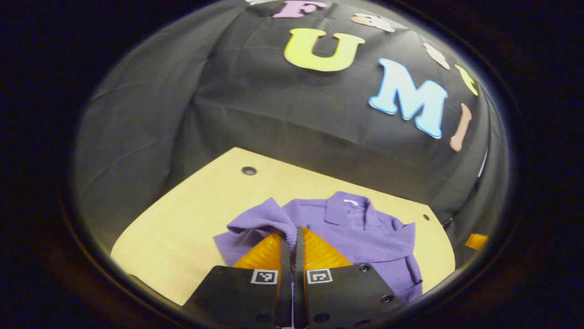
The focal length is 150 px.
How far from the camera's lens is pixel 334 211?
0.418 meters

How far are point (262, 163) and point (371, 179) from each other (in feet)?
1.761

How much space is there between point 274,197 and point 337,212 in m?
0.204

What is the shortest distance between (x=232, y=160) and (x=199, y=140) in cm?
55.1

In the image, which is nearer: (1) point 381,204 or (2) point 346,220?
(2) point 346,220

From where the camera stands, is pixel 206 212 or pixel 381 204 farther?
pixel 381 204

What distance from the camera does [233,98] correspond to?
0.685m

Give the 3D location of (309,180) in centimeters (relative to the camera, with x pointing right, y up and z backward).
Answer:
(7.2, -6.2, -59.1)

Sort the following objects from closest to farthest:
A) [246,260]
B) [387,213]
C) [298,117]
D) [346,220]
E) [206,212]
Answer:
1. [246,260]
2. [206,212]
3. [346,220]
4. [387,213]
5. [298,117]

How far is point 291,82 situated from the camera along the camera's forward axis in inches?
22.15

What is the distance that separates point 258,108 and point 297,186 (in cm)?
47.4

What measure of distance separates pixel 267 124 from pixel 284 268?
2.287ft

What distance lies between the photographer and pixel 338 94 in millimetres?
523

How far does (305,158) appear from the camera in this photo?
69.6 cm

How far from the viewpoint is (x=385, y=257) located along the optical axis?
9.91 inches

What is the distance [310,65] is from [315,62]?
0.090ft

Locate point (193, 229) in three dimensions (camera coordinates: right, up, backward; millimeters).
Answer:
(-228, -164, -255)

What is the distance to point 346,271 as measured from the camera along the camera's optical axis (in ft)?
0.190

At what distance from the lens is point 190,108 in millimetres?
791

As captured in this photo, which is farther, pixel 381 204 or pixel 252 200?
pixel 381 204

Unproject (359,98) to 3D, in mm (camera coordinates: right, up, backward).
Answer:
(283, 324, -500)

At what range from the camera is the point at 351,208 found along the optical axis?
1.485 feet

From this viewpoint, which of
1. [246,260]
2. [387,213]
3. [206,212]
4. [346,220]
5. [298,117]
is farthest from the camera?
[298,117]
